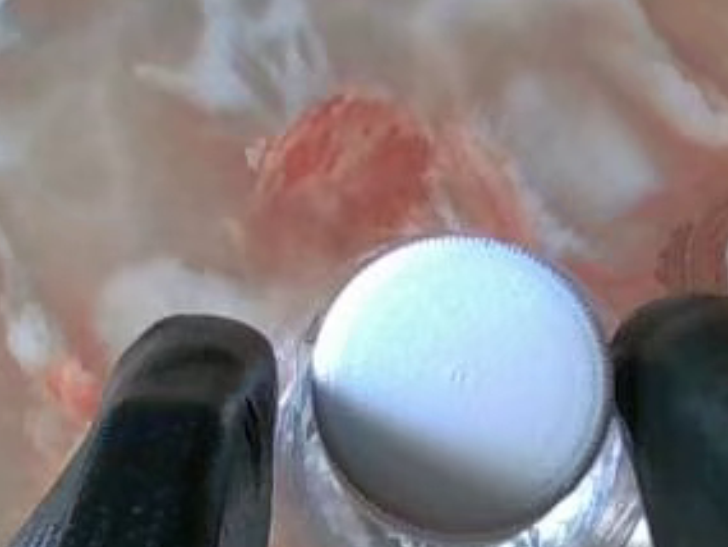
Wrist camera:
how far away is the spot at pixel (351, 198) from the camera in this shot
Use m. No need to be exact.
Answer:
approx. 0.25 metres
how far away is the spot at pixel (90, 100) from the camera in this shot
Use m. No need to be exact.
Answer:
approx. 0.26 metres
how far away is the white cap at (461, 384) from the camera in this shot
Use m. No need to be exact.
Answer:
approx. 0.10 metres
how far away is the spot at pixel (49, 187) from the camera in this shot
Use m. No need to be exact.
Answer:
approx. 0.25 metres
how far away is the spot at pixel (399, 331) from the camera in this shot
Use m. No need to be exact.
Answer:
approx. 0.10 metres
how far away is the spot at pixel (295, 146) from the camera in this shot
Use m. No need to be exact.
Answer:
approx. 0.25 metres
